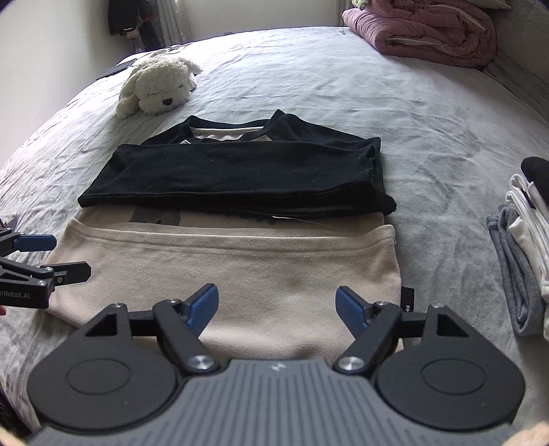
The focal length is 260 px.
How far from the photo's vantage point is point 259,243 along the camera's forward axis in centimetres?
21.4

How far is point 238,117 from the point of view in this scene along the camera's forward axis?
0.40 metres

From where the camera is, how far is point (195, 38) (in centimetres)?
191.4

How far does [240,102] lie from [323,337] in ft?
1.38

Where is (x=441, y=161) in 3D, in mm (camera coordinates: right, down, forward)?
(217, -86, 276)

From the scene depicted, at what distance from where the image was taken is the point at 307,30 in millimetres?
972

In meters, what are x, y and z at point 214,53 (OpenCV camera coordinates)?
(-0.236, -0.673, 0.798)

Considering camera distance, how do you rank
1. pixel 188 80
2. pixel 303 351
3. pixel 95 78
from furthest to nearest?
1. pixel 95 78
2. pixel 188 80
3. pixel 303 351

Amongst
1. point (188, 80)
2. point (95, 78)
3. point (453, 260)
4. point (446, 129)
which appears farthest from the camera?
point (95, 78)

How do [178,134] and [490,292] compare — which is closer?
[490,292]

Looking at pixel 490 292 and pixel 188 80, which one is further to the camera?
pixel 188 80

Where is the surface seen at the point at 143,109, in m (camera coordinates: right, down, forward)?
(-0.288, -0.255, 0.456)

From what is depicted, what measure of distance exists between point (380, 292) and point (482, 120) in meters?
0.44

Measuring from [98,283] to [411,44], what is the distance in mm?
980

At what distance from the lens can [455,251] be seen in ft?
0.64

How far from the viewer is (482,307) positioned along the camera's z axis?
158mm

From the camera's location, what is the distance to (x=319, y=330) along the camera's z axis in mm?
170

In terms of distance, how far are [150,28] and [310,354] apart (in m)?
2.81

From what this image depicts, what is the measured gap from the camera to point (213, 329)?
0.18 meters

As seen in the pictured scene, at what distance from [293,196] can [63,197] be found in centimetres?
39.8

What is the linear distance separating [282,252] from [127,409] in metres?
0.18

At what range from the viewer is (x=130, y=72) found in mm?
957

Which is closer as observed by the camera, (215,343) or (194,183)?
(215,343)
